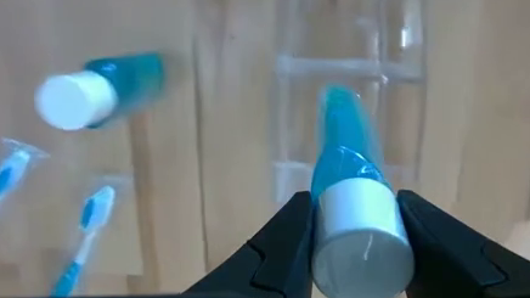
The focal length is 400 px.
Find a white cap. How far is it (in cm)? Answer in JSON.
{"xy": [348, 192], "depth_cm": 9.3}
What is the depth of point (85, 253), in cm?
27.5
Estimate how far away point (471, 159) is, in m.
0.273
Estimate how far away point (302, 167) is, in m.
0.268
